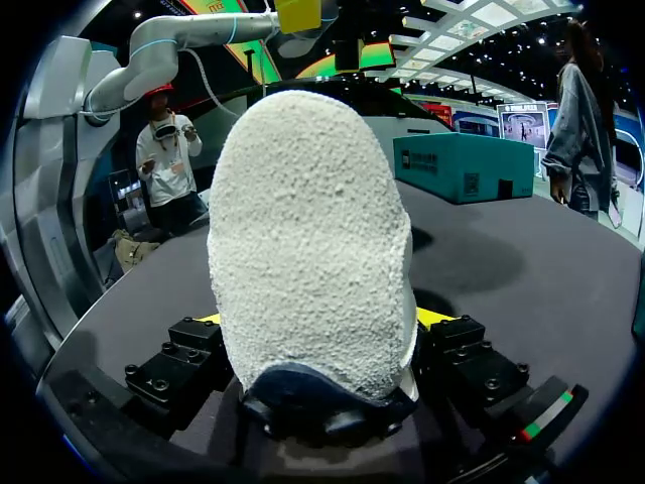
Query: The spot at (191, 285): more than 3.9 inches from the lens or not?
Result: yes
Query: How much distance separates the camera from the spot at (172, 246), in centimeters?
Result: around 34.7 centimeters
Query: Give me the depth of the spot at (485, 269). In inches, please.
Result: around 6.5 inches
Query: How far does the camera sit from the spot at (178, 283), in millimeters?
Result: around 213 millimeters
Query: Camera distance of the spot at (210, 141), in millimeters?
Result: around 2296 millimeters
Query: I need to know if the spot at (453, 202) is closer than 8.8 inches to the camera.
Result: no
